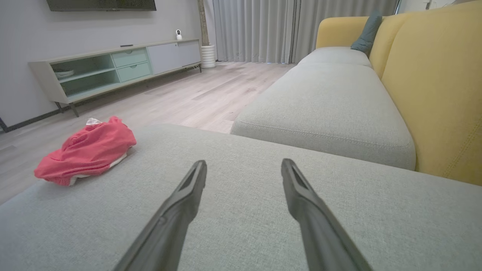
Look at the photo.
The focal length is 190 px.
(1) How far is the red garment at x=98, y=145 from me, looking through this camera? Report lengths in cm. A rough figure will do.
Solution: 37 cm or so.
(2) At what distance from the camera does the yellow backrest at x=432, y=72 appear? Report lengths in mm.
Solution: The camera is 525 mm from the yellow backrest at x=432, y=72.
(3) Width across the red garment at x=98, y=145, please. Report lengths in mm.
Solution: About 97 mm, judging by the image.
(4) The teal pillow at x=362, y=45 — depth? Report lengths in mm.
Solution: Around 1817 mm.
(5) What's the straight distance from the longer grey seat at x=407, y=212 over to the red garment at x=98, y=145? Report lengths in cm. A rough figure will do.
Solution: The distance is about 54 cm.
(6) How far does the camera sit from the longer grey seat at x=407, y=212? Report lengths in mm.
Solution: 249 mm, roughly.
